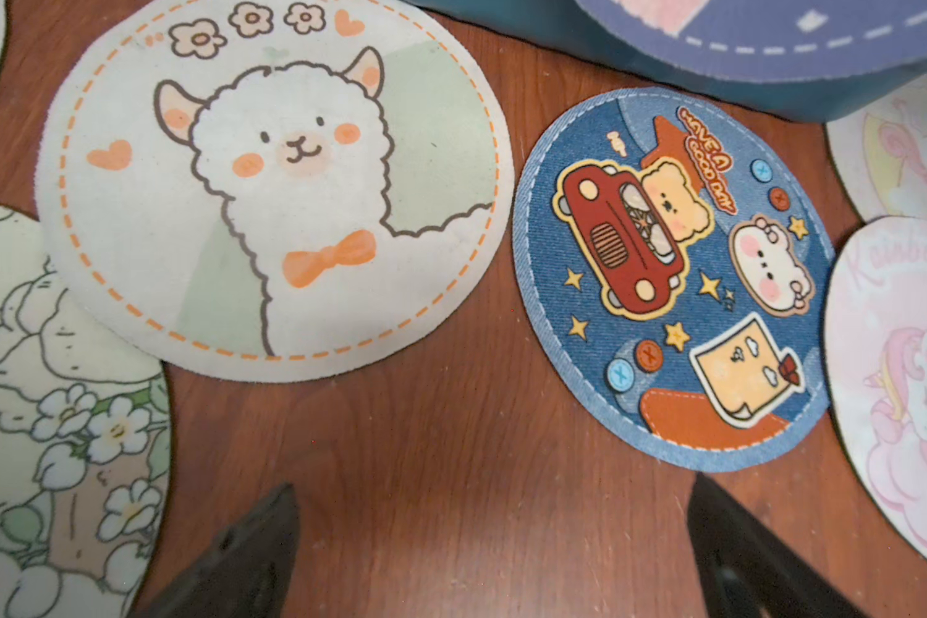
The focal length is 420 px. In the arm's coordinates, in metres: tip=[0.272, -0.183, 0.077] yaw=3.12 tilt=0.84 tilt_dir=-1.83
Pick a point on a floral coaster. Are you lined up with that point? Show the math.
Floral coaster: pixel (9, 410)
Going straight down, the gripper lands at: (455, 464)
Error right in the image ≈ -0.139 m
Error up in the image ≈ 0.018 m
Image right, in the arm's axes = (cos(yaw), sin(yaw)) = (cos(3.12), sin(3.12)) = (-1.000, 0.022)
Image up, in the arm's axes = (-sin(yaw), cos(yaw)) = (-0.022, -1.000)
Move = error right × image right + error up × image up = -0.139 × (-1.000, 0.022) + 0.018 × (-0.022, -1.000) = (0.139, -0.021) m
Target = tip + move = (0.272, -0.183) + (0.139, -0.021) = (0.411, -0.204) m
Distance to move = √(0.139² + (-0.021)²) = 0.141 m
Lined up (within 0.02 m)? 0.141 ≥ 0.02, so no
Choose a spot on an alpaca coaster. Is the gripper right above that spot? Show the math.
Alpaca coaster: pixel (272, 178)
Going straight down, the gripper lands at: (455, 464)
Error right in the image ≈ -0.077 m
Error up in the image ≈ 0.100 m
Image right, in the arm's axes = (cos(yaw), sin(yaw)) = (cos(3.12), sin(3.12)) = (-1.000, 0.022)
Image up, in the arm's axes = (-sin(yaw), cos(yaw)) = (-0.022, -1.000)
Move = error right × image right + error up × image up = -0.077 × (-1.000, 0.022) + 0.100 × (-0.022, -1.000) = (0.075, -0.102) m
Target = tip + move = (0.272, -0.183) + (0.075, -0.102) = (0.347, -0.285) m
Distance to move = √(0.075² + (-0.102)²) = 0.127 m
Lined up (within 0.02 m)? 0.127 ≥ 0.02, so no
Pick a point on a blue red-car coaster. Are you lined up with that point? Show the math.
Blue red-car coaster: pixel (670, 274)
Going straight down, the gripper lands at: (455, 464)
Error right in the image ≈ 0.100 m
Error up in the image ≈ 0.074 m
Image right, in the arm's axes = (cos(yaw), sin(yaw)) = (cos(3.12), sin(3.12)) = (-1.000, 0.022)
Image up, in the arm's axes = (-sin(yaw), cos(yaw)) = (-0.022, -1.000)
Move = error right × image right + error up × image up = 0.100 × (-1.000, 0.022) + 0.074 × (-0.022, -1.000) = (-0.102, -0.072) m
Target = tip + move = (0.272, -0.183) + (-0.102, -0.072) = (0.170, -0.255) m
Distance to move = √((-0.102)² + (-0.072)²) = 0.125 m
Lined up (within 0.02 m)? 0.125 ≥ 0.02, so no
